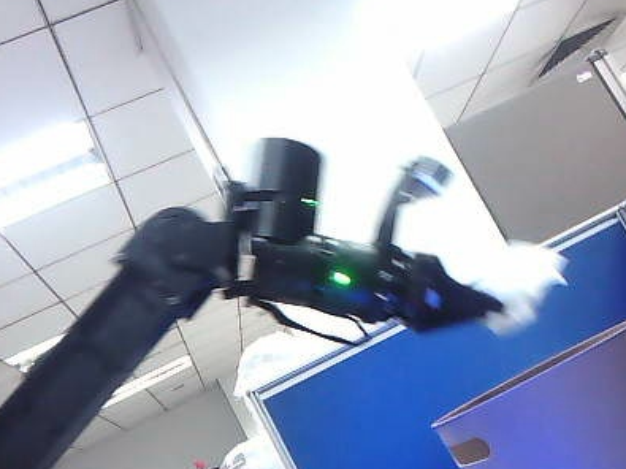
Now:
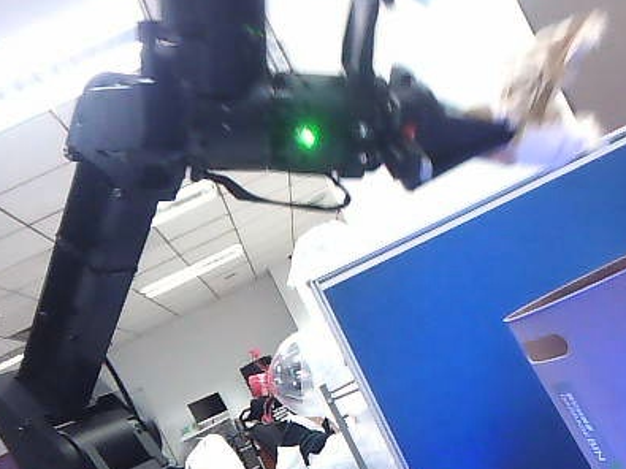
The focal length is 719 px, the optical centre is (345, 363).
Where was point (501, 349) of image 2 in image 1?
[433, 456]
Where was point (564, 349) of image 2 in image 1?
[487, 451]
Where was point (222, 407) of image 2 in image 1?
out of view
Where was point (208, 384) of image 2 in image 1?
out of view
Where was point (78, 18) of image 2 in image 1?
[29, 146]
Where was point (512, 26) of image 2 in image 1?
[440, 154]
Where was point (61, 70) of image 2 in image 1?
[10, 194]
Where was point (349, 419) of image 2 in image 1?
out of view
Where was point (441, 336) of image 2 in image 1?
[379, 443]
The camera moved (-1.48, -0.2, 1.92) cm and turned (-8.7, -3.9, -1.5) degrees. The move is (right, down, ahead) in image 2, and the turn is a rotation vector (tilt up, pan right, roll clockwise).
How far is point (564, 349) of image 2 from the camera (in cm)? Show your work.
Same point in image 1: (487, 451)
Lens distortion: small
Corrected for the turn = (487, 451) rotated by (8.7, 3.9, 1.5) degrees = (536, 346)
Disparity in x = 536 − 564 = -28 px
Pixels from centre = 536 − 345 = 191 px
Depth = (focal length × move right − pixels from centre × move ahead) ÷ disparity = (719 × (-1.48) − 191 × 1.92) ÷ (-28) = (-1064.12 − 366.72) ÷ (-28) = -1430.84 ÷ (-28) = 51.1 cm
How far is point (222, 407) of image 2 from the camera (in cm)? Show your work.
Same point in image 1: out of view, so can't triangulate
Estimated depth ≈ 493.5 cm
